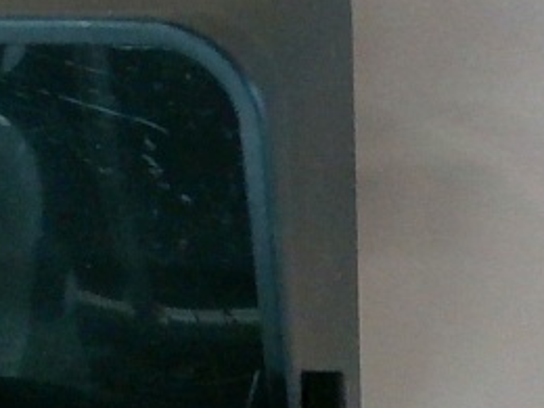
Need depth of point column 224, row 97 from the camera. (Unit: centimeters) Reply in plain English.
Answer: Point column 224, row 97 sits about 23.2 centimetres away.
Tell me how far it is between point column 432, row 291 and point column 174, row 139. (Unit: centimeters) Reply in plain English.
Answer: My estimate is 10.0 centimetres.
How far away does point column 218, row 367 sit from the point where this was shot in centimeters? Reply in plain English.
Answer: Its depth is about 28.6 centimetres.
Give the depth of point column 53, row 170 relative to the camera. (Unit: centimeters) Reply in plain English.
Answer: 28.5 centimetres from the camera.
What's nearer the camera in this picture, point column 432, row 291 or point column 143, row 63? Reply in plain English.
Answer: point column 143, row 63
